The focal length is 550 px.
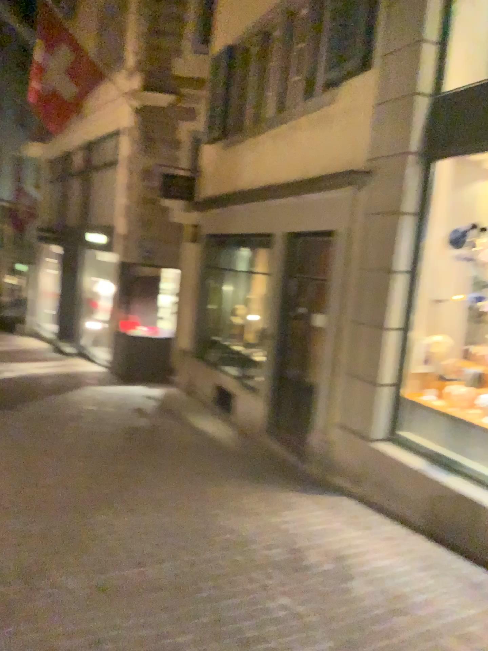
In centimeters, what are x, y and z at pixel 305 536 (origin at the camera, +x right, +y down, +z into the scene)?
(43, 152, 382)

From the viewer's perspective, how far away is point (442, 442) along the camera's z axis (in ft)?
14.2

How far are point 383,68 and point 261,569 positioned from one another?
3986mm

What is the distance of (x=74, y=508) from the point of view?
4.13 metres

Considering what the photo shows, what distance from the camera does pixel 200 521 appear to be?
399 centimetres

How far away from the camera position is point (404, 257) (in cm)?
445

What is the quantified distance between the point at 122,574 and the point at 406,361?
108 inches

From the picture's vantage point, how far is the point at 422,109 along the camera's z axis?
435 cm

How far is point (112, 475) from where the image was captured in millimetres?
4840

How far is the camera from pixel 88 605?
2865mm

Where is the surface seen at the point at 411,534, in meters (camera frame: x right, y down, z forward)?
(1.22, 1.56, 3.98)

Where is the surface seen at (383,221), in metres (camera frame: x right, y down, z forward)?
(1.18, -0.82, 4.61)

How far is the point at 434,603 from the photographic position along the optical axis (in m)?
3.06

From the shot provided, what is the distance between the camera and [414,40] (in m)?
4.38

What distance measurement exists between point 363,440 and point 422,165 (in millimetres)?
2322

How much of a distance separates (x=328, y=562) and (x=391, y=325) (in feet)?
6.44

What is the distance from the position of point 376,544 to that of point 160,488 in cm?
182

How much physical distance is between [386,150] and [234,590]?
11.6ft
